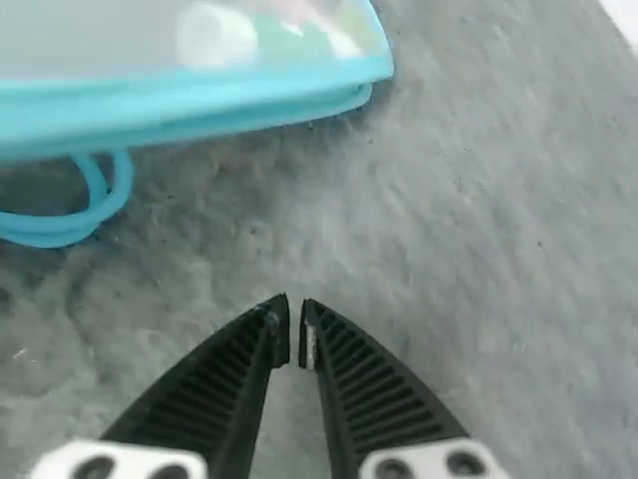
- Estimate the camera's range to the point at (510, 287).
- 23.7 centimetres.
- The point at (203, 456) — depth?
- 7.8 centimetres.
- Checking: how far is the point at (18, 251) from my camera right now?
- 16.0 centimetres.
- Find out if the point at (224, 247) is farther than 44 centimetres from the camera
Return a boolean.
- False
